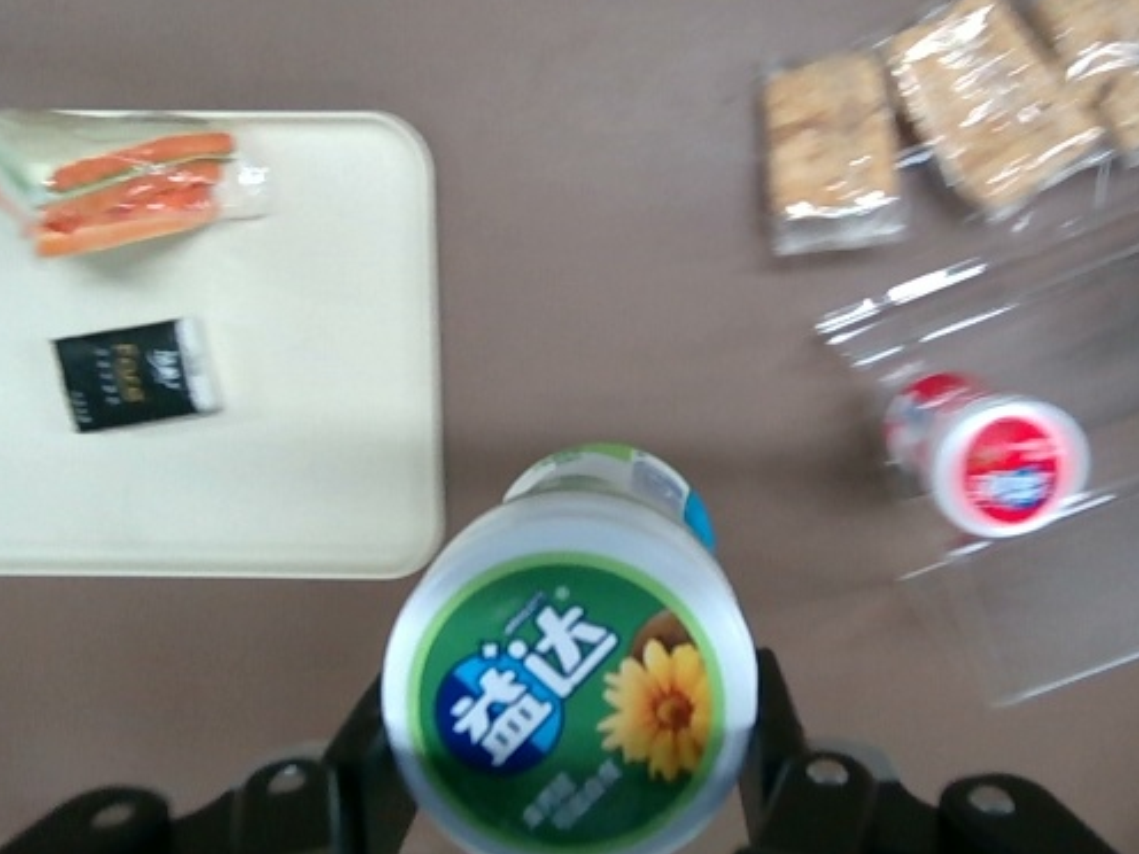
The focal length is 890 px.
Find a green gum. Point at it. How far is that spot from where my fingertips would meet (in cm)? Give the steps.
Where the fingertips would meet: at (588, 684), depth ≈ 15.5 cm
Green gum: at (570, 699), depth ≈ 12.4 cm
Forward = object depth − fingertip depth = 12.4 − 15.5 = -3.1 cm
Right of the fingertips ≈ -0.1 cm
Down from the fingertips ≈ -0.9 cm
Distance = √(forward² + right² + down²) = √((-3.1)² + (-0.1)² + (-0.9)²) = 3.2 cm
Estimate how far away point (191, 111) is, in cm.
48.8
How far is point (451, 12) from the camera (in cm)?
48.1
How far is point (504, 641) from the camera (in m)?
0.12
